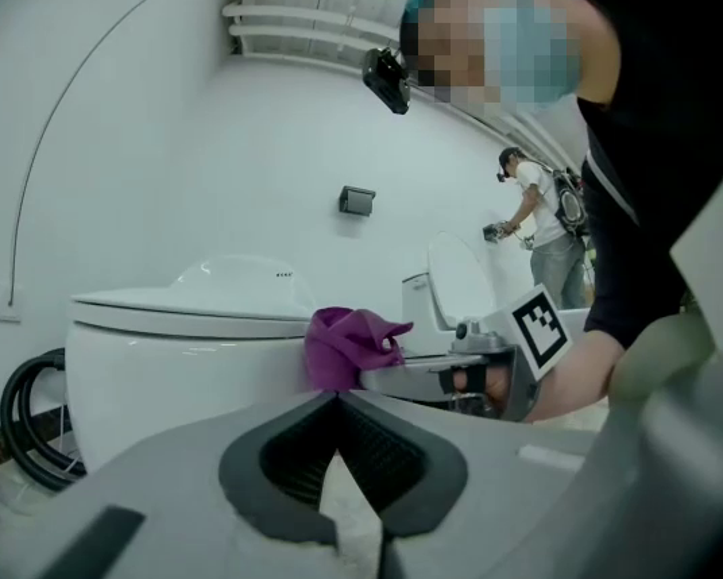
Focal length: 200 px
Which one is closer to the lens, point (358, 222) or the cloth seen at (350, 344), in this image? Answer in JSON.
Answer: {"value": "cloth seen at (350, 344)"}
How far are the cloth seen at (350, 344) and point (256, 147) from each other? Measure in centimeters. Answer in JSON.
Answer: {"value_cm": 130.3}
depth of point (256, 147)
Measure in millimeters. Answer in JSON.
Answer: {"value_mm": 941}
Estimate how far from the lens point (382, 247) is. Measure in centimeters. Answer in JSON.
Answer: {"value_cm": 110.9}
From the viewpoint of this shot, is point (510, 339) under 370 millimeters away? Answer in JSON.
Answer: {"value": true}
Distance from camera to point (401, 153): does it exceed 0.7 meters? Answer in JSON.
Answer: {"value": true}
